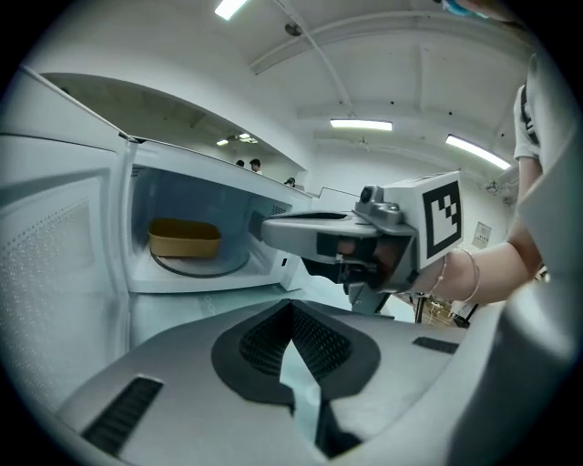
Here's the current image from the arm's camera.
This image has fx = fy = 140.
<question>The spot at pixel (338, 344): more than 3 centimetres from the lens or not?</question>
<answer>yes</answer>
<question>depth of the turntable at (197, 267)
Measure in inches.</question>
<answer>10.0 inches</answer>
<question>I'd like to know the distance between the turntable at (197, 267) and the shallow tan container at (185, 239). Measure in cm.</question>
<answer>6.3 centimetres</answer>
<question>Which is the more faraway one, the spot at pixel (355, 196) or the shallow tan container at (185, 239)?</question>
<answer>the spot at pixel (355, 196)</answer>
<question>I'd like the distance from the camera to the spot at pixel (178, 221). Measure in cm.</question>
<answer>31.0 centimetres</answer>
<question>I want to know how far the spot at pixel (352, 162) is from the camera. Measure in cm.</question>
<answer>326.0 centimetres</answer>
